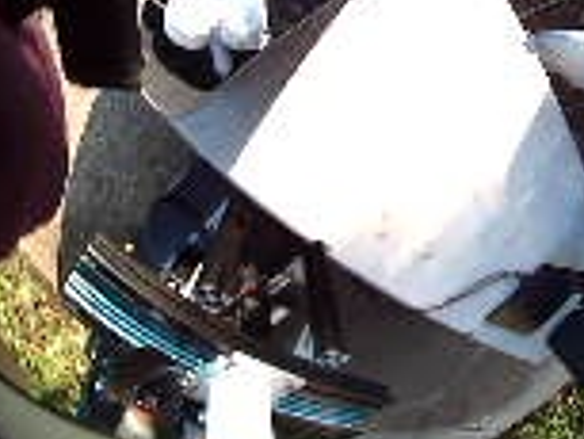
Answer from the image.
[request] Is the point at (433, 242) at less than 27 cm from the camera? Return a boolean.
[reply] false
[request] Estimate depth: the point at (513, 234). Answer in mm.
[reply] 585 mm
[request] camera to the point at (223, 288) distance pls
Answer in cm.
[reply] 45.0 cm
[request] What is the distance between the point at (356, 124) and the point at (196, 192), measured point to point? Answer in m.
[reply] 0.450 m
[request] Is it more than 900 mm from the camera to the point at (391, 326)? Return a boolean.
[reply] true
